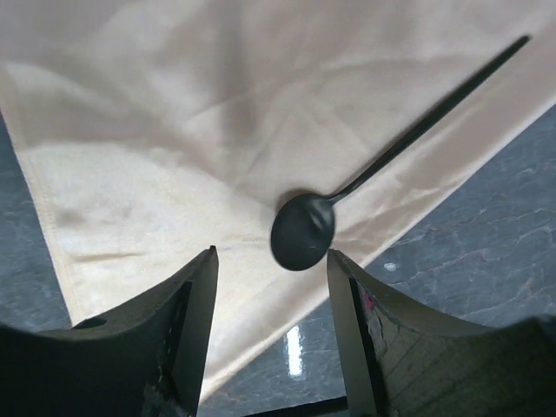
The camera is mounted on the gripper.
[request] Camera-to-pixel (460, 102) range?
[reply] 21.8 cm
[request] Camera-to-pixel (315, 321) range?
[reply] 28.6 cm
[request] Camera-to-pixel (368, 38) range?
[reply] 19.3 cm
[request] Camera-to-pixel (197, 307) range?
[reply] 10.8 cm
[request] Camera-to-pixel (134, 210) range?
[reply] 21.4 cm
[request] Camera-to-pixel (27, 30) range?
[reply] 16.4 cm
